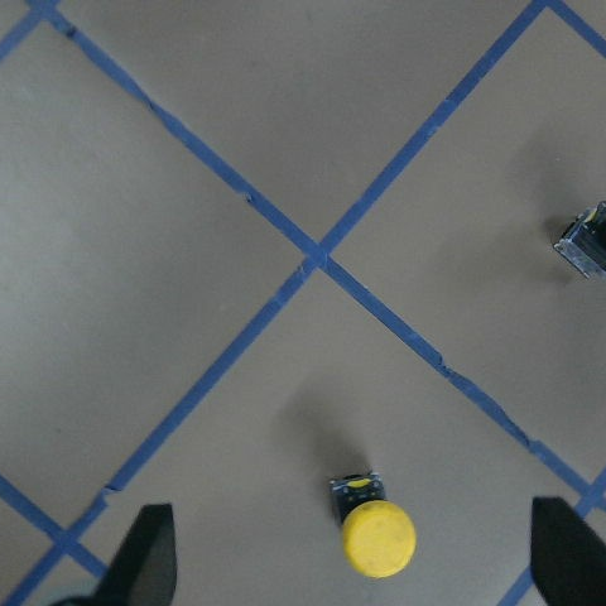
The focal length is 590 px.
Query: What distance lies between the cap at (376,530) and the tips of the gripper?
Result: 15.1 cm
